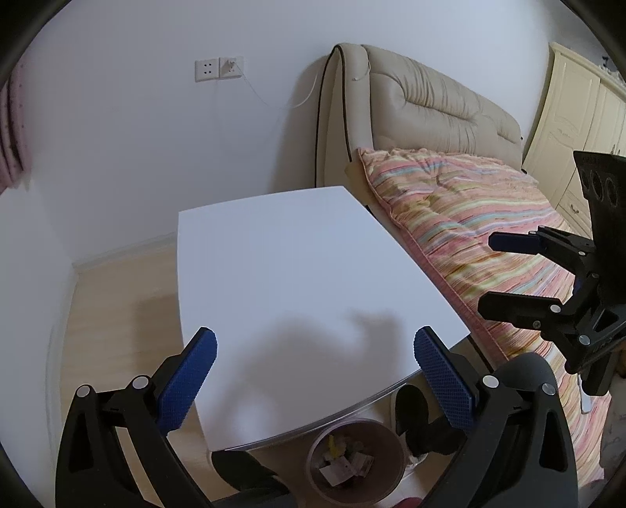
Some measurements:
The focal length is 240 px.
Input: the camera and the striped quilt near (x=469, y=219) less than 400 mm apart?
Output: no
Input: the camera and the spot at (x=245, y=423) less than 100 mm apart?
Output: no
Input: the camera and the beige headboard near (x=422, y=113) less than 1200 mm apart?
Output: yes
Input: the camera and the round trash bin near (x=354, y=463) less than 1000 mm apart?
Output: yes
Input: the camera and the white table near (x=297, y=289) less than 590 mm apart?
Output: yes
